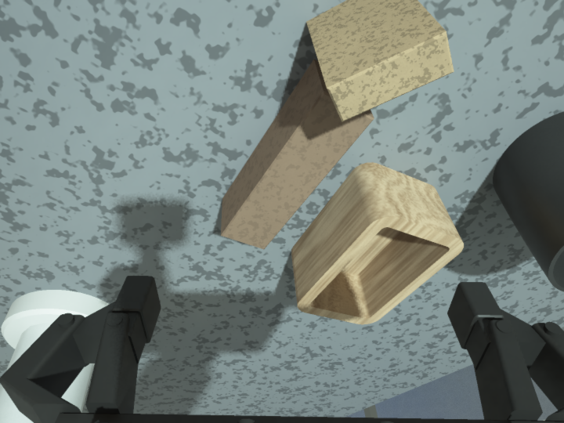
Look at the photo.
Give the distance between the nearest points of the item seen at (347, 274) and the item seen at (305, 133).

roughly 3 centimetres

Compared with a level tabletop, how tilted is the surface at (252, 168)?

roughly 90°

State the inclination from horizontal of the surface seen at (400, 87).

roughly 0°

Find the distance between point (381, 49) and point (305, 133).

roughly 6 centimetres

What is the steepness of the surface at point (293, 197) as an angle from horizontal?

roughly 0°

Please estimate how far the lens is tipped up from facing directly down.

roughly 45°

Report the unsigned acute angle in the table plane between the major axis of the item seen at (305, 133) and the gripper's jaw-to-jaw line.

roughly 60°

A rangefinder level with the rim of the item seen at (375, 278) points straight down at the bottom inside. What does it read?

roughly 4 centimetres

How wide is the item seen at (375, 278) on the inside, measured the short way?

roughly 5 centimetres

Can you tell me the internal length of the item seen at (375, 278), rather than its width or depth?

roughly 9 centimetres

